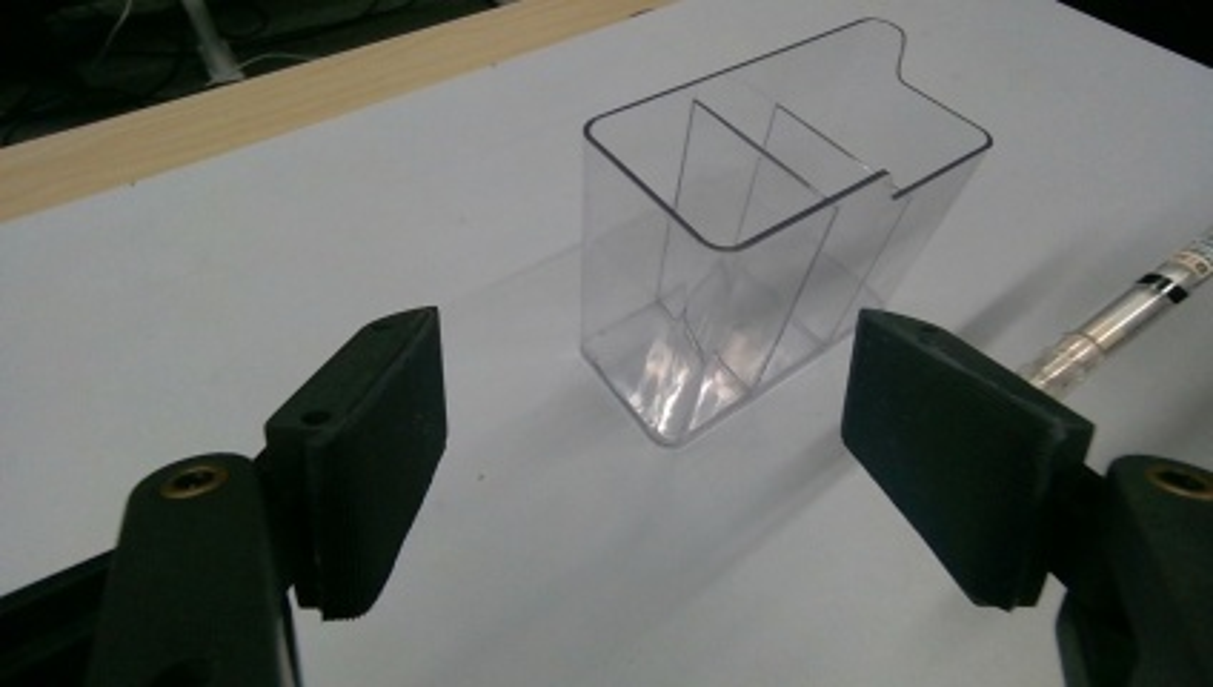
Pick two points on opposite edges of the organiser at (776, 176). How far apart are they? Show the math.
Real span ≈ 14.6 cm
Edge pixels: (581, 319), (921, 92)
Apparent span = sqrt((921 - 581)^2 + (319 - 92)^2) = 409 px
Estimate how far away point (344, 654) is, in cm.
18.4
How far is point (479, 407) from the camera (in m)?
0.23
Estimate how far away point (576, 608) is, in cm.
19.4
